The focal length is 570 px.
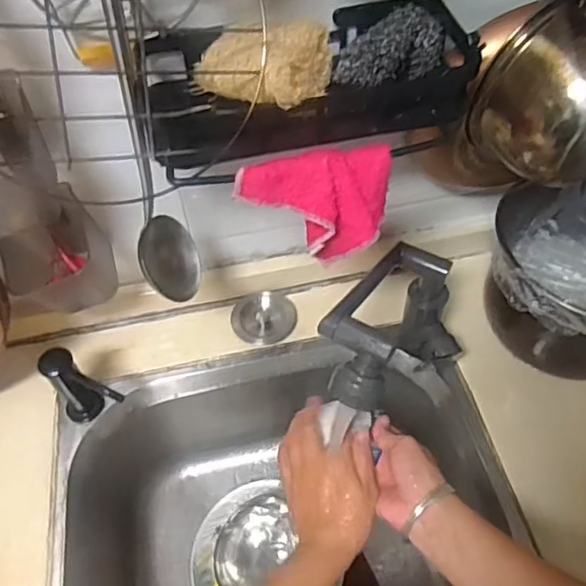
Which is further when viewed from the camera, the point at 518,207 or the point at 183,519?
the point at 183,519

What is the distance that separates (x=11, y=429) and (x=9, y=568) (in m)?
0.171

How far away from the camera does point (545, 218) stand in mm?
677

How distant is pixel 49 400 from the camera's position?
732 millimetres

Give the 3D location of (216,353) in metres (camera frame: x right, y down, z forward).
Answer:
(-0.102, 0.081, 0.766)

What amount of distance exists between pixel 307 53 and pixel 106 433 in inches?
19.77

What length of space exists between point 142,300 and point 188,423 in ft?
0.665

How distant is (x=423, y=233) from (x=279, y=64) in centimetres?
44.3

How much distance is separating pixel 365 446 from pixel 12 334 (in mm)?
457

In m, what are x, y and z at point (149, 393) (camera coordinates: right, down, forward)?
(-0.185, 0.129, 0.739)

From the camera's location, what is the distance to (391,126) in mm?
516

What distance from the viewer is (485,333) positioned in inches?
29.89

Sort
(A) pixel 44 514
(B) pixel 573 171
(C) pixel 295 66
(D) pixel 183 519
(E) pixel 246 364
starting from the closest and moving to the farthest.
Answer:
(C) pixel 295 66, (B) pixel 573 171, (A) pixel 44 514, (E) pixel 246 364, (D) pixel 183 519

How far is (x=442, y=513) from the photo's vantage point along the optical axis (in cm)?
48.0

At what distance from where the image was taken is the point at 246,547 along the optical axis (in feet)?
2.318

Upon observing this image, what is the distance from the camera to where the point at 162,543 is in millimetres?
810

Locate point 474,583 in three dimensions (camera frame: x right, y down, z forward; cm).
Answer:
(14.1, 22.5, 44.5)

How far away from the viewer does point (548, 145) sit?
1.602 feet

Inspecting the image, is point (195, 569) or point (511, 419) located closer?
point (511, 419)

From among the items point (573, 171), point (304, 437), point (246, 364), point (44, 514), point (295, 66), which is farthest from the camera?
point (246, 364)

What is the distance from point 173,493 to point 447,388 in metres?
0.426

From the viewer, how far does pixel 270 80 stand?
45.0cm

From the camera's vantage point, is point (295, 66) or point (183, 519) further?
point (183, 519)
